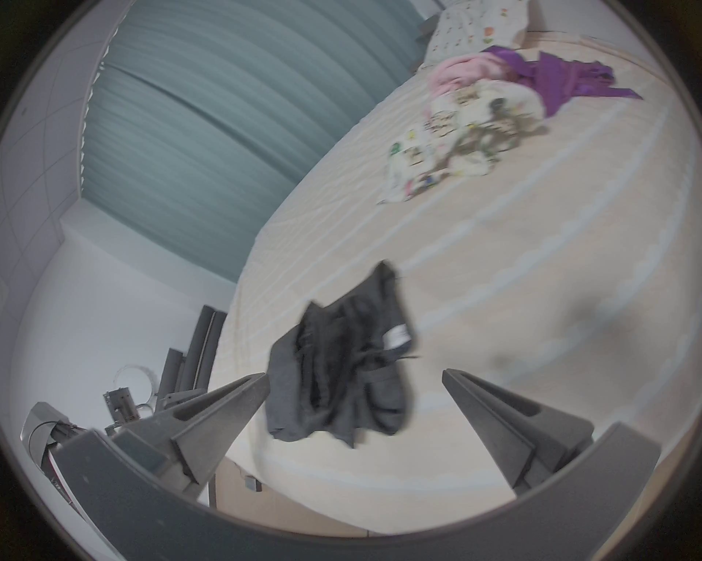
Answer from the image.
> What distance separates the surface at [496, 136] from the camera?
About 6.9 in.
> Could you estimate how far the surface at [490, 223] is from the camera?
About 6.9 in.
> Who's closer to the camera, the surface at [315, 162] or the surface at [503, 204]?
The surface at [503, 204].
